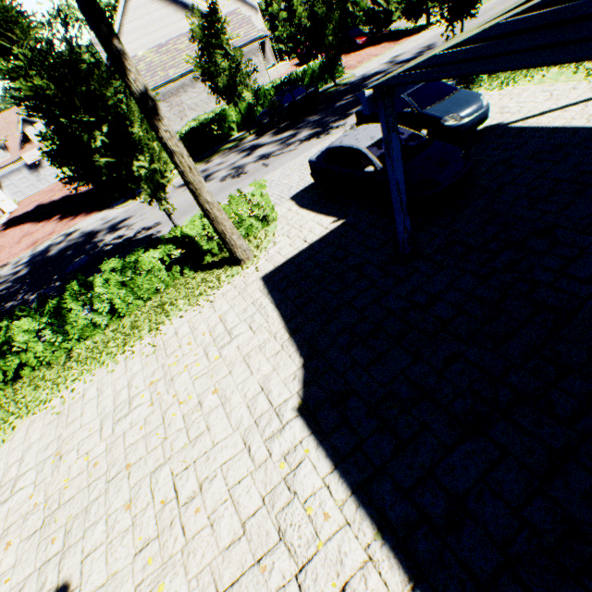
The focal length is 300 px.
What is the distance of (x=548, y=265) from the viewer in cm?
510

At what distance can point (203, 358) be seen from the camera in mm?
6492

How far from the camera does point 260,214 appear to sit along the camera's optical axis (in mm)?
10672

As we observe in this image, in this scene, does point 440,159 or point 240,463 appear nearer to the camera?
point 240,463

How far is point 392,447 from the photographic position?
3.95 metres

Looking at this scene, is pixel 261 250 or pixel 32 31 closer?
pixel 261 250

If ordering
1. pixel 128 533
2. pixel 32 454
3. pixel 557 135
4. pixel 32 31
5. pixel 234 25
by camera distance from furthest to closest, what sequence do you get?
1. pixel 234 25
2. pixel 32 31
3. pixel 557 135
4. pixel 32 454
5. pixel 128 533

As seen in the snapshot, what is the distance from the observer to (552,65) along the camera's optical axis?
2.67 m

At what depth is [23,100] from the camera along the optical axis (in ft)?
60.3

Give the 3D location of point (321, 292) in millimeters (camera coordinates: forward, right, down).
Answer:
(6664, 573, -73)

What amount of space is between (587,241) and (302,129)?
53.7 ft

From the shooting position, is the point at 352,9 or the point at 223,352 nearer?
the point at 223,352

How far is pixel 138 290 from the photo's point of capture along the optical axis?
29.4 feet

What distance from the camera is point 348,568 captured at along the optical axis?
3.26 metres

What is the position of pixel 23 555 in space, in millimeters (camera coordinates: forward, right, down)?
(4707, -4332, 4126)

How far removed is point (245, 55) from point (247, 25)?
2.45 m

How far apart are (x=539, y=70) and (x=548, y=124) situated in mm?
5296

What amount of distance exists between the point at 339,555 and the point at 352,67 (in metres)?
33.8

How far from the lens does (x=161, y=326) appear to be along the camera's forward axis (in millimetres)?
7973

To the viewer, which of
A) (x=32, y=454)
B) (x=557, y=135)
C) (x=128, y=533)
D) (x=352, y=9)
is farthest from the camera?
(x=352, y=9)

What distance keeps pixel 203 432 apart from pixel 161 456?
2.64 ft

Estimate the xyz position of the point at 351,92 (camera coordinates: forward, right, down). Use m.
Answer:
(20.34, 3.85, -14.02)

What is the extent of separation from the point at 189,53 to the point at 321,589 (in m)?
31.6
